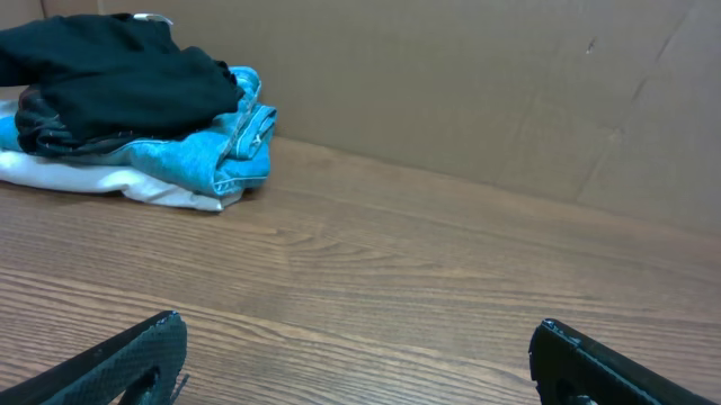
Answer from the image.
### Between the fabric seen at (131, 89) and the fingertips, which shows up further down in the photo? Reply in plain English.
The fingertips are further down in the photo.

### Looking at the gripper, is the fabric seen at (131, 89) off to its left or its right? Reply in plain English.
Should be left.

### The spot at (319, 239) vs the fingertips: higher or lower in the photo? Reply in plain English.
In the photo, the spot at (319, 239) appears higher than the fingertips.

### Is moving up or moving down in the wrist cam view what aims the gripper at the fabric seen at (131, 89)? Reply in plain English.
Up, in its own frame.

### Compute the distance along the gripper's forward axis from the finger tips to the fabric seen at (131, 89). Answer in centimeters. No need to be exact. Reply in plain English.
Still 29cm.

